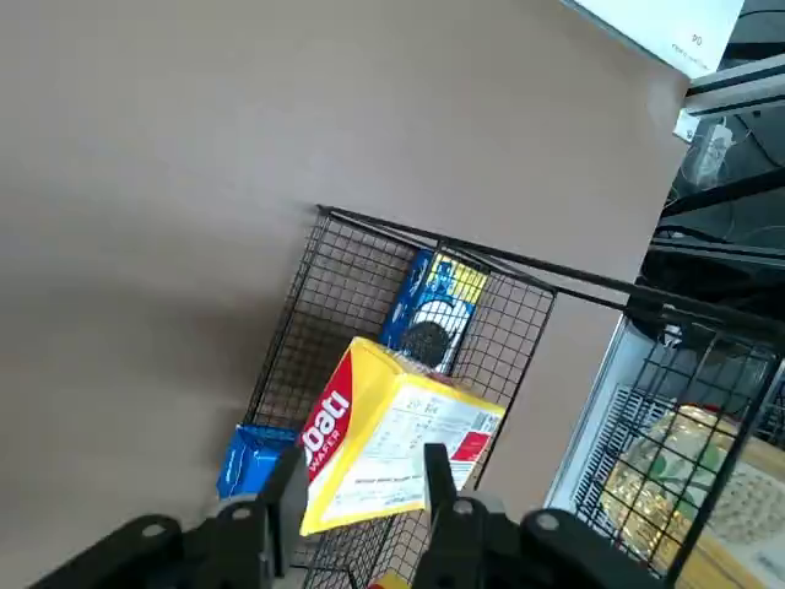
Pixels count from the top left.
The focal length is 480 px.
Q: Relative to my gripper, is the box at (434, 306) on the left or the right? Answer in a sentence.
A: With respect to the fingers, the box at (434, 306) is located on the right.
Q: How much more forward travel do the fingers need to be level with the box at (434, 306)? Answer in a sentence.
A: Ignoring sideways offset, the box at (434, 306) is ahead of the fingertips along the gripper's axis by 0.312 m.
